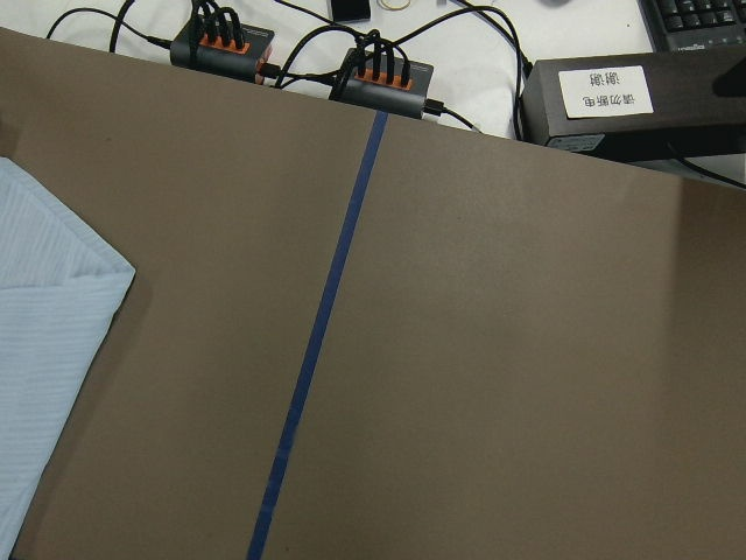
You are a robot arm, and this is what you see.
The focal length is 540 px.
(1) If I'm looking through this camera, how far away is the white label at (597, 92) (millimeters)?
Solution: About 498 millimeters
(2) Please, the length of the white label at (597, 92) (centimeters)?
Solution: About 8.0 centimeters
